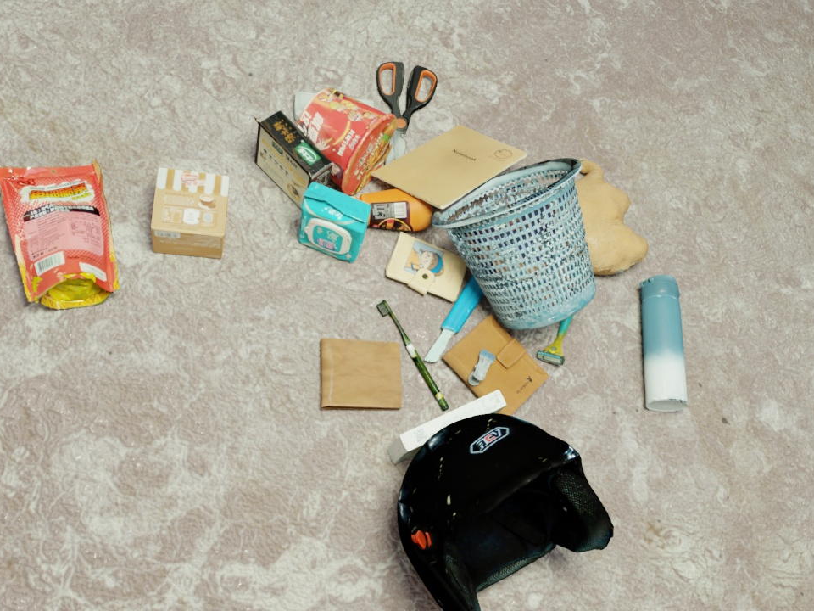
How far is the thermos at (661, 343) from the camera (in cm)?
123.4
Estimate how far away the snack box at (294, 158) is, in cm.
111.9
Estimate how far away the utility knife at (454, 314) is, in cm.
117.0
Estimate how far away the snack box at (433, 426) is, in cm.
106.0
